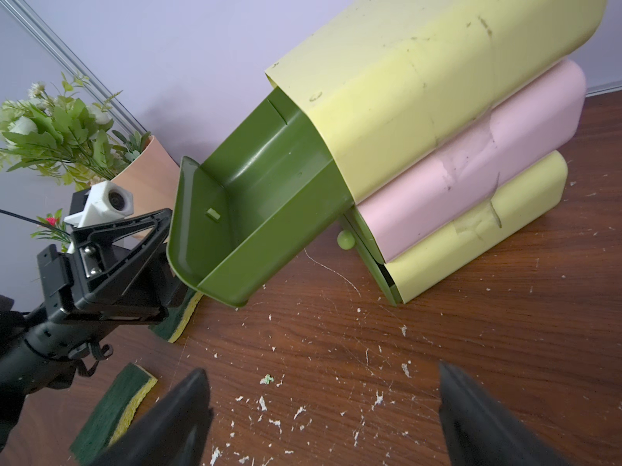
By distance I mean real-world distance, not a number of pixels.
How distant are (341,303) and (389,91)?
257mm

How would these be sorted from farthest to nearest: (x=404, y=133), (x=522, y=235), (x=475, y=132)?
(x=522, y=235), (x=475, y=132), (x=404, y=133)

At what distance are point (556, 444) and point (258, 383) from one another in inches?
11.00

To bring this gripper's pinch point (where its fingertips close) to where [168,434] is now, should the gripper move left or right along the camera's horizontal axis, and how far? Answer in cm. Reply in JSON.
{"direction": "left", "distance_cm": 3.9}

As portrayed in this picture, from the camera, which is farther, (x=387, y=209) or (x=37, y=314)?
(x=37, y=314)

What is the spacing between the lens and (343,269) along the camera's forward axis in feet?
1.267

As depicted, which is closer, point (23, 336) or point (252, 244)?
point (252, 244)

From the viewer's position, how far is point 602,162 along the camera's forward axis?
0.311 metres

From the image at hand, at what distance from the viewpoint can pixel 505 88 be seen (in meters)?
0.168

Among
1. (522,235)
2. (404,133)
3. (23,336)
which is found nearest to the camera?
(404,133)

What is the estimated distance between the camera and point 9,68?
57.0cm

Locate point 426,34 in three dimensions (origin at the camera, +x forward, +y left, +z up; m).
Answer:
(0.150, -0.066, 0.107)

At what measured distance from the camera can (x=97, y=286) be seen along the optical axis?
21.3 cm

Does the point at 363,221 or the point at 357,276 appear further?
the point at 357,276

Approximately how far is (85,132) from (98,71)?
300 millimetres

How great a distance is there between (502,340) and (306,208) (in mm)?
224

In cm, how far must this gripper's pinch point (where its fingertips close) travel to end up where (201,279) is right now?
12.2

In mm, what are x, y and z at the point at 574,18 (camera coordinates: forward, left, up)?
(155, -156, 119)

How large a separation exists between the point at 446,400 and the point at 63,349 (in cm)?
31.3

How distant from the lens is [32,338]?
229 mm

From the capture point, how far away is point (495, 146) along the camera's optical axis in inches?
7.80

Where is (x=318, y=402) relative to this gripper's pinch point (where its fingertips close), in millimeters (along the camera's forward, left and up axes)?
(187, -9, -120)

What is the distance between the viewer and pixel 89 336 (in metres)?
0.240

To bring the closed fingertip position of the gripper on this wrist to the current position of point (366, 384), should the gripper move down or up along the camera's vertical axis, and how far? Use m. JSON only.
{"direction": "down", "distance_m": 0.097}

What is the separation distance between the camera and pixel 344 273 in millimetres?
380

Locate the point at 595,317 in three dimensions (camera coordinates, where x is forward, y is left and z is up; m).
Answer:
(0.230, -0.247, -0.069)

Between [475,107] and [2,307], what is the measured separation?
401 millimetres
